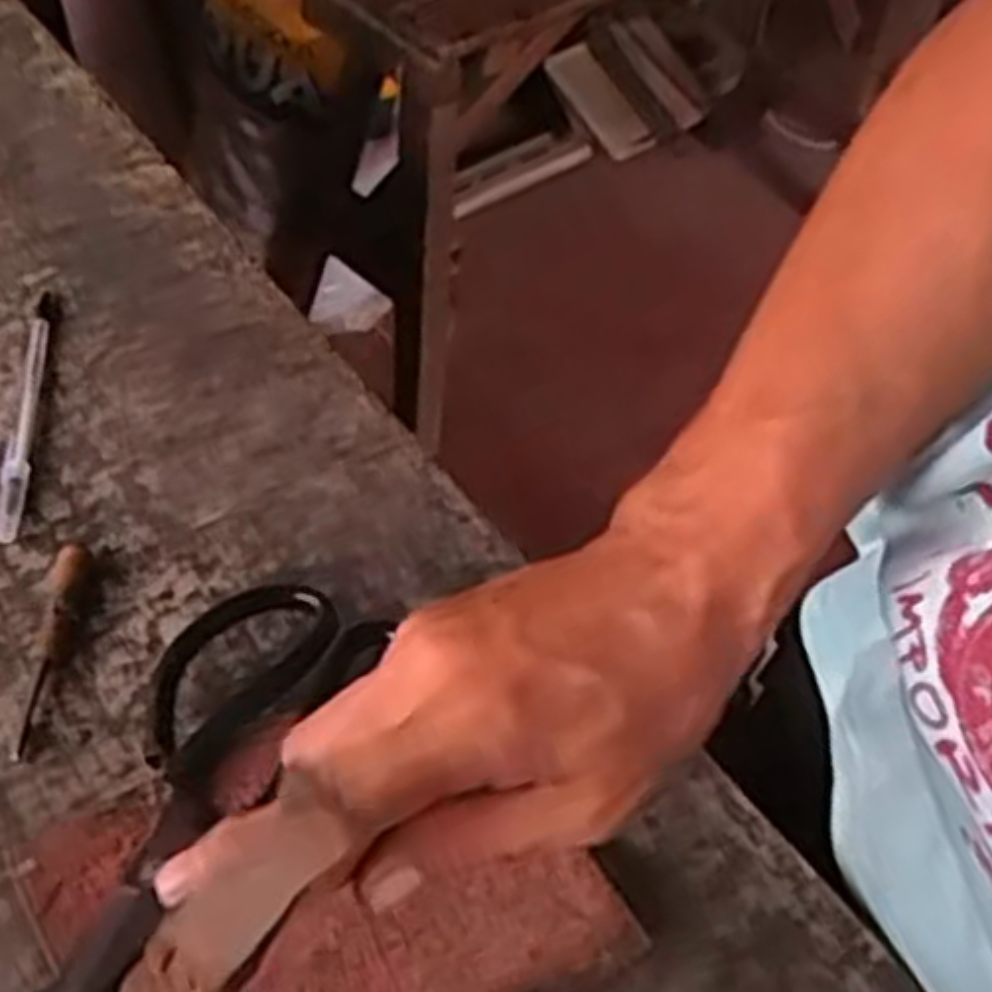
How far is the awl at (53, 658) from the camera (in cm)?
52.5
